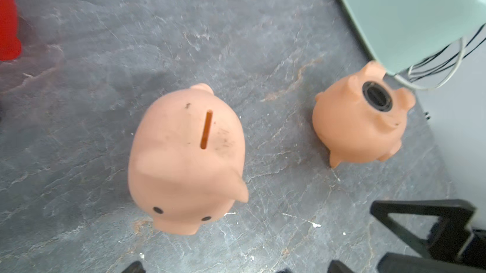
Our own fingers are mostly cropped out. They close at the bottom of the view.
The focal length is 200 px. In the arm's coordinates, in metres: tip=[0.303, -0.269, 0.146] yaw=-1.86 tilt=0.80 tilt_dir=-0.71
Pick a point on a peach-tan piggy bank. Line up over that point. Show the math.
Peach-tan piggy bank: at (187, 155)
Going straight down, the gripper lands at: (187, 234)
Gap right in the image ≈ -0.020 m
Gap up in the image ≈ 0.059 m
Image right, in the arm's axes = (cos(yaw), sin(yaw)) = (cos(-1.86), sin(-1.86)) = (-0.285, -0.958)
Image up, in the arm's axes = (-sin(yaw), cos(yaw)) = (0.958, -0.285)
Move = gap right × image right + gap up × image up = -0.020 × (-0.285, -0.958) + 0.059 × (0.958, -0.285) = (0.062, 0.002) m
Target = tip + move = (0.303, -0.269) + (0.062, 0.002) = (0.365, -0.267) m
Length of the move = √(0.062² + 0.002²) = 0.062 m
Lined up before moving (within 0.02 m)? 0.062 ≥ 0.02, so no
